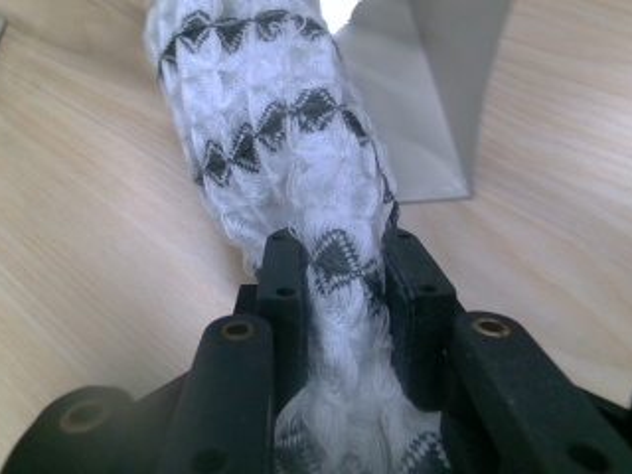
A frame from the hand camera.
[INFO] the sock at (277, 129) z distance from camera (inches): 4.1
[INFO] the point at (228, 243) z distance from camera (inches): 5.8
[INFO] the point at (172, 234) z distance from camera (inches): 5.8
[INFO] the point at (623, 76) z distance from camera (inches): 7.4
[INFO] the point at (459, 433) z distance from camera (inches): 2.8
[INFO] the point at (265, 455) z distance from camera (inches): 1.9
